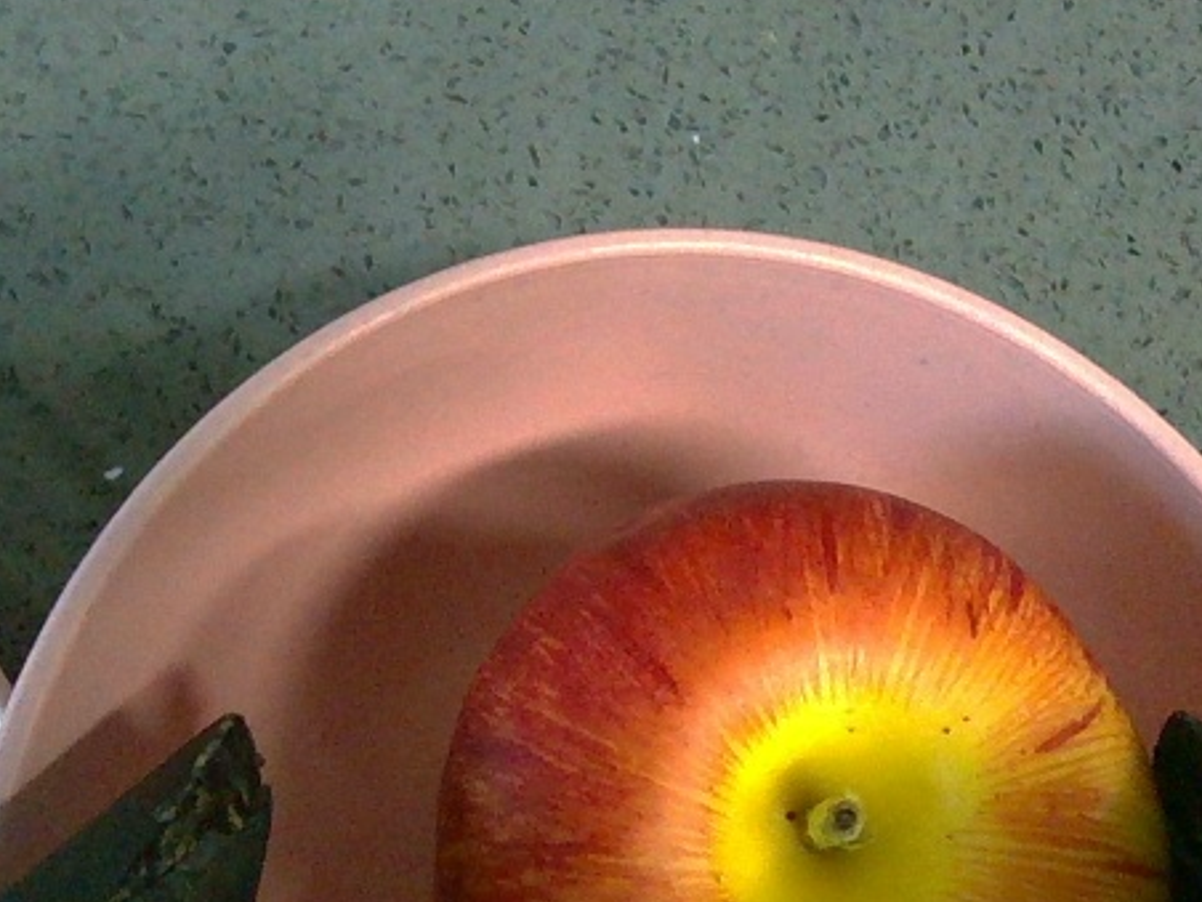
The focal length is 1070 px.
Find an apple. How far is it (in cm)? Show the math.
Pixel: (799, 823)
Endpoints: (440, 806), (1158, 806)
Apparent size = 1158 - 440 = 718 px
True size ~ 6.3 cm
Depth = focal length * true size / apparent size = 1070 * 6.3 / 718 = 9.4 cm
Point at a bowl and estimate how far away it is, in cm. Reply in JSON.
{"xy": [309, 573], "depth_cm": 12.3}
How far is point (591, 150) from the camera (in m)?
0.188
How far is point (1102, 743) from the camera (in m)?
0.092
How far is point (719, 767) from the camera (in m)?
0.087
